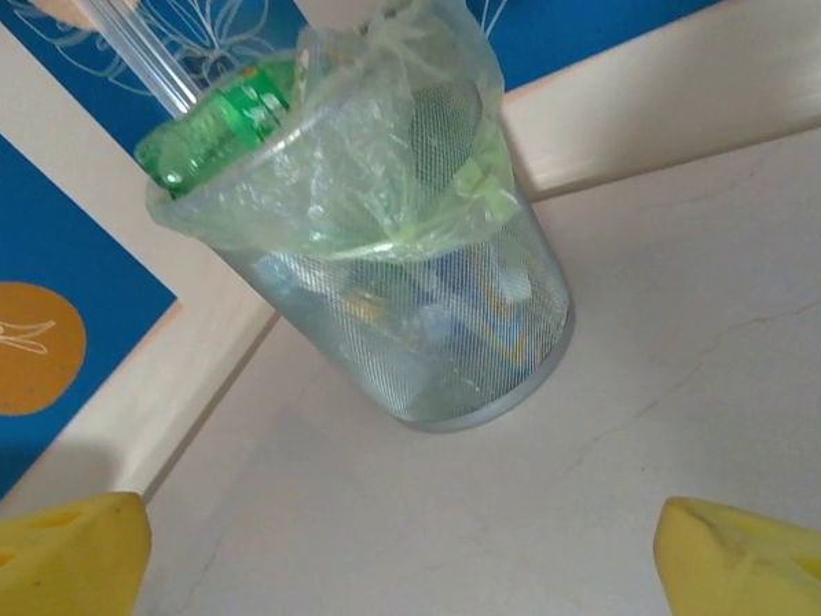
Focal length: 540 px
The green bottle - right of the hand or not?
No
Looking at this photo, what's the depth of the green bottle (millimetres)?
349mm
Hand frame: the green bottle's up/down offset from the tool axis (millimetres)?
37mm up
